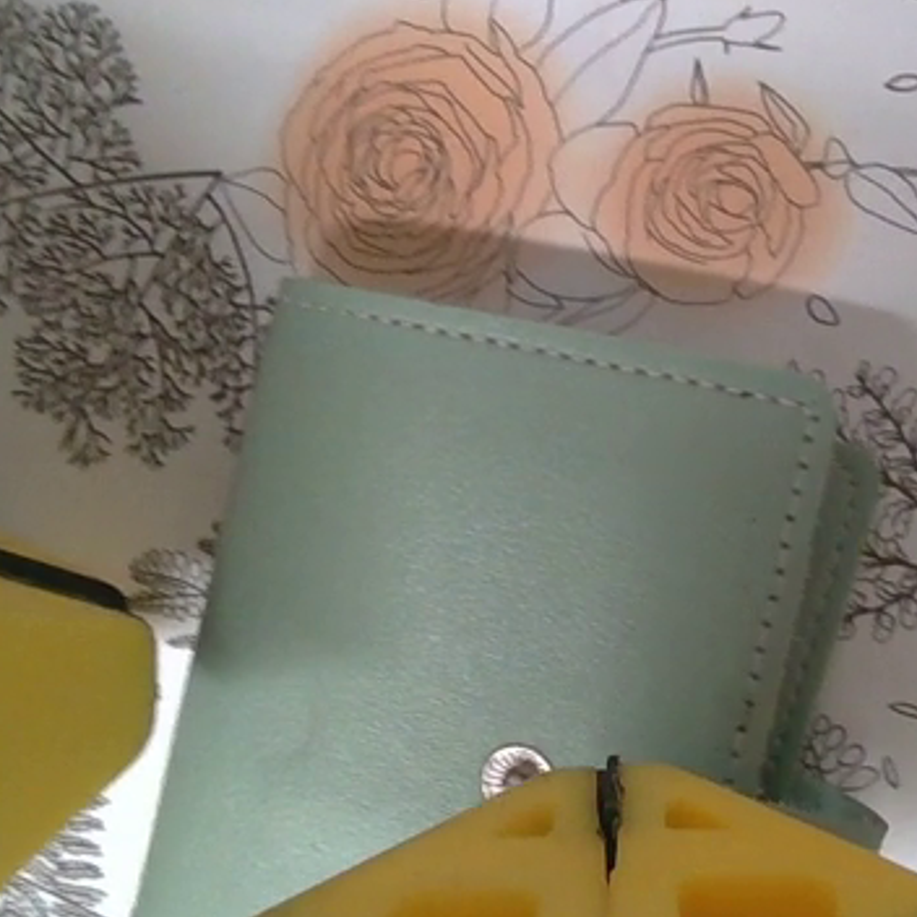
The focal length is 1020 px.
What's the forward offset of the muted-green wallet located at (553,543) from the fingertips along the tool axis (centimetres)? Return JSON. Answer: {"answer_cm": 3.0}
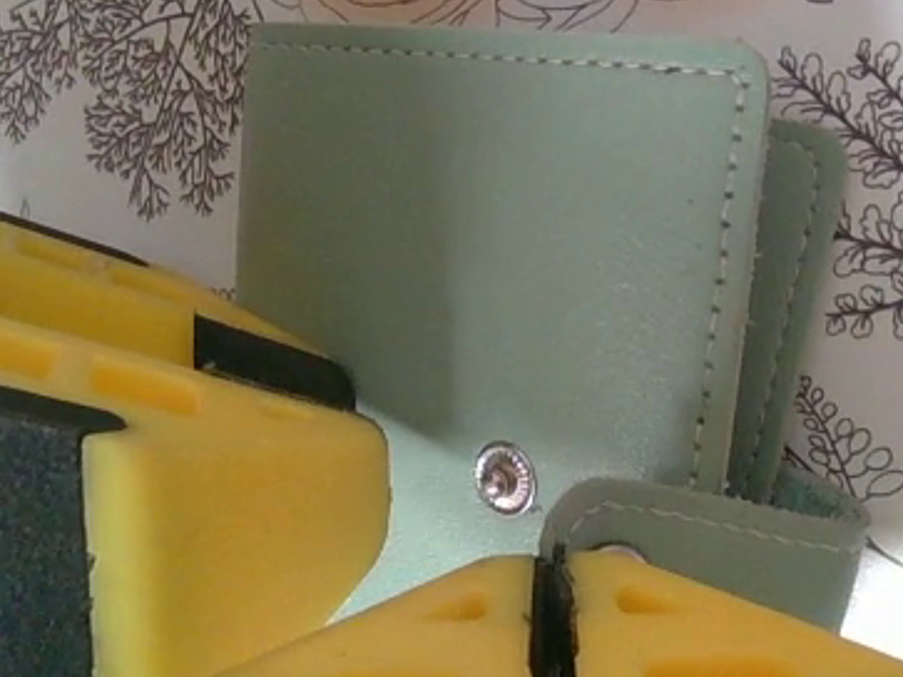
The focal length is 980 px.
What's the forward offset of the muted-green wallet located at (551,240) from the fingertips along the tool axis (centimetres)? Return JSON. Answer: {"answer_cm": 2.9}
